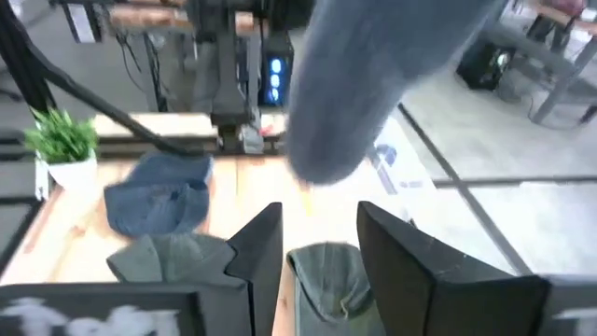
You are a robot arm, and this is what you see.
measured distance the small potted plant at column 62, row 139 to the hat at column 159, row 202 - 20.2 cm
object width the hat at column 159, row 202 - 19.1 cm
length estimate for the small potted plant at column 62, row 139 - 15.2 cm
